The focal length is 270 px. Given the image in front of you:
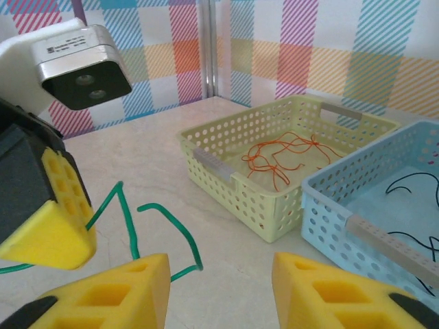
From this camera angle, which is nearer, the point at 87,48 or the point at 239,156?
the point at 87,48

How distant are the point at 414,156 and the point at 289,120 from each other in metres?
0.226

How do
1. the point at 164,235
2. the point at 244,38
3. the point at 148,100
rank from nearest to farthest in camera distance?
the point at 164,235, the point at 244,38, the point at 148,100

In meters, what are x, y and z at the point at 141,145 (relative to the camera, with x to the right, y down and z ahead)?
(-0.159, -0.043, 0.568)

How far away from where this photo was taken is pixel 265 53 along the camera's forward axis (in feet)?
2.189

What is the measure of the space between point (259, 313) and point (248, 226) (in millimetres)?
111

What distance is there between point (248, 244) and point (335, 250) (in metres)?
0.097

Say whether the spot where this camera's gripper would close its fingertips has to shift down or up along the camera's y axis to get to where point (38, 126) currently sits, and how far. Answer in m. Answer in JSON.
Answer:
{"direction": "up", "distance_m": 0.058}

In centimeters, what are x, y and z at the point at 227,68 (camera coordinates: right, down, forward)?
(3.3, -28.6, 79.7)

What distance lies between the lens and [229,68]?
789 mm

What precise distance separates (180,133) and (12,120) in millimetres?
284

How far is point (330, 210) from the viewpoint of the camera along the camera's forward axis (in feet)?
0.884

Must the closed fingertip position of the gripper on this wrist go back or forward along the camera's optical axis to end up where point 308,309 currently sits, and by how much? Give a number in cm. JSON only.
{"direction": "back", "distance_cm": 3.4}

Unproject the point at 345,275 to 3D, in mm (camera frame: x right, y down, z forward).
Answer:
(35, 29, 71)

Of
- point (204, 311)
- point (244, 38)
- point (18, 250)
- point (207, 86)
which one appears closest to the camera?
point (18, 250)

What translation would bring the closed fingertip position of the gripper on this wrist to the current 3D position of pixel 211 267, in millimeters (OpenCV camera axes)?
(-8, 80, 211)

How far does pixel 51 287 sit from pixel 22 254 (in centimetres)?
20.8

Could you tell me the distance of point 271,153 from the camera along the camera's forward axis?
1.660ft

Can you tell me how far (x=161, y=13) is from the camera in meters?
0.691

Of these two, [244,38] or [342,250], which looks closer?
[342,250]

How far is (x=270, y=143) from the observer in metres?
0.534

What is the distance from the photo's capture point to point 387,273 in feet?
0.775

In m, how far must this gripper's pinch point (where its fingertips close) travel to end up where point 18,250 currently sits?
0.096

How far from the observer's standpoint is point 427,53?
0.420m

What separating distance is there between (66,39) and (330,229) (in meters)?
0.275

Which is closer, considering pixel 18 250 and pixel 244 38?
pixel 18 250

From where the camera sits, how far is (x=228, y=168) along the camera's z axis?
0.320 m
